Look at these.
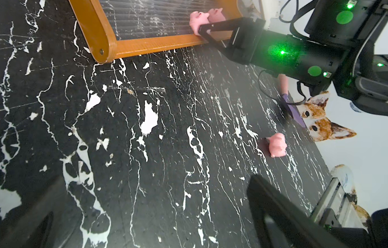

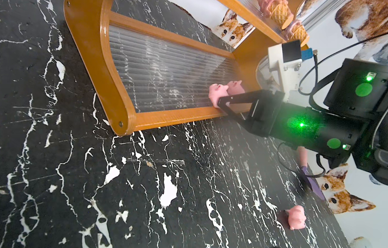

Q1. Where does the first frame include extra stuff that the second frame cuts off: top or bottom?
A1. Bottom

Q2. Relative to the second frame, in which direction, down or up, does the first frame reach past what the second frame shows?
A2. Down

